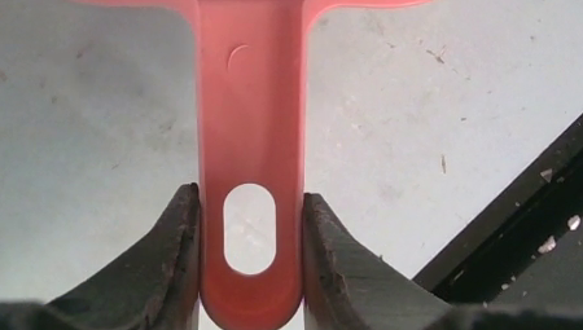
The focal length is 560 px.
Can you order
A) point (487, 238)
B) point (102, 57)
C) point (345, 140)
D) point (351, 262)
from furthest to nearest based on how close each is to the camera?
point (487, 238) > point (345, 140) > point (102, 57) > point (351, 262)

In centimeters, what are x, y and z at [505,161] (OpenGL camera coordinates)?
(7.9, 0.2, -21.0)

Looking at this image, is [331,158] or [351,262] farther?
[331,158]

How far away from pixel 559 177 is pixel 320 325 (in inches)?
6.16

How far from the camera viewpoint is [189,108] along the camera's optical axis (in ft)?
0.615

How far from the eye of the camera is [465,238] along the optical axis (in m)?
0.220

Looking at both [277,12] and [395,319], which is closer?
[395,319]

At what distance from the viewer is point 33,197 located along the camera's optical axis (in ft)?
0.618

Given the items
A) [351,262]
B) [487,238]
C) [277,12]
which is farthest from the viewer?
[487,238]

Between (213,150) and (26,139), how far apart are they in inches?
3.38

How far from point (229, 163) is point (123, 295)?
5.8cm

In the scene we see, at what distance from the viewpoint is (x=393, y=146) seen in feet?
0.663

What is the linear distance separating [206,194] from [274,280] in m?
0.026

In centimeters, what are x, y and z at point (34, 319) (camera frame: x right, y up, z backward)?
(-1.6, -1.0, -3.5)

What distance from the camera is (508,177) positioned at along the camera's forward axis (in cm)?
21.2

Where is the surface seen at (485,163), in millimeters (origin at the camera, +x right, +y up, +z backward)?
(71, 1, -209)

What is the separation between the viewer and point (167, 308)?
0.247 ft

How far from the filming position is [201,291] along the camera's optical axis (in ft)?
0.434

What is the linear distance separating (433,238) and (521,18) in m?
0.086

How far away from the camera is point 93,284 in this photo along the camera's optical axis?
0.277 feet

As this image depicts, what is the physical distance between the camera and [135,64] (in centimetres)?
18.0

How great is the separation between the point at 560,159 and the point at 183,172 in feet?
0.463

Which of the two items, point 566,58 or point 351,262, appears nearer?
point 351,262
